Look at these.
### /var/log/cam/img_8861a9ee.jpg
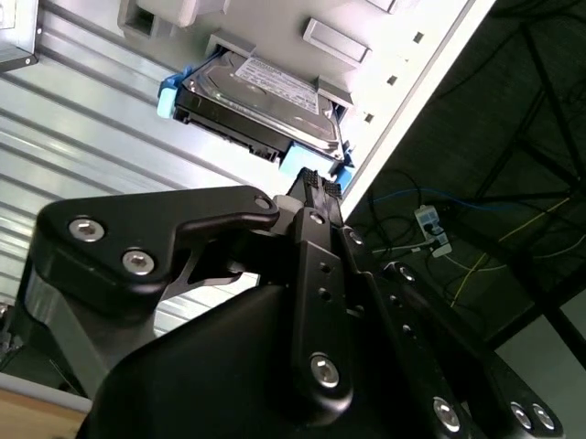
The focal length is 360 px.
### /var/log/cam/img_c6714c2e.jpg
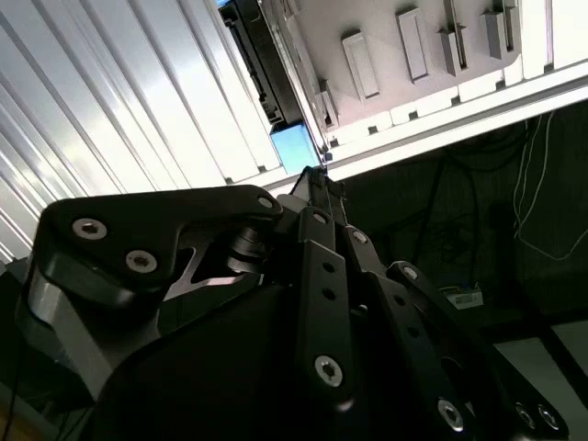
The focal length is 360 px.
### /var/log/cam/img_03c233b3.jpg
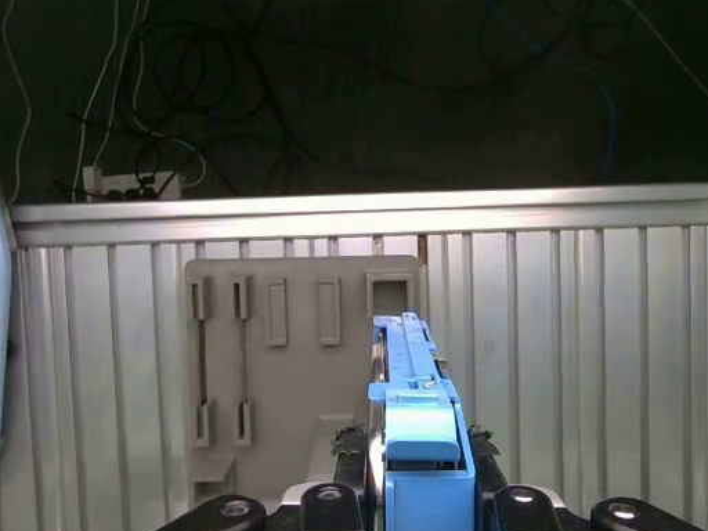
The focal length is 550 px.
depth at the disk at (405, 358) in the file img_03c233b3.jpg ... 0.200 m
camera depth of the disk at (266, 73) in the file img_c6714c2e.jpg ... 0.187 m
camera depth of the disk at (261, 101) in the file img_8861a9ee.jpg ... 0.215 m
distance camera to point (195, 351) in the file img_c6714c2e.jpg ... 0.065 m
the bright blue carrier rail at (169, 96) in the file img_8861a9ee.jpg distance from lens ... 0.185 m
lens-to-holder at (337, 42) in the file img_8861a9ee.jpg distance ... 0.302 m
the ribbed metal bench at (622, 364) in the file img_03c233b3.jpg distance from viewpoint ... 0.488 m
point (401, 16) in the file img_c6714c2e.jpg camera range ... 0.288 m
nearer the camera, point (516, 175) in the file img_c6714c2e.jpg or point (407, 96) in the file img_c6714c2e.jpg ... point (407, 96) in the file img_c6714c2e.jpg
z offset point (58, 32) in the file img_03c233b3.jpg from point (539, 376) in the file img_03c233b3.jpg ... 0.826 m
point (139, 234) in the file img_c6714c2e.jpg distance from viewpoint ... 0.078 m
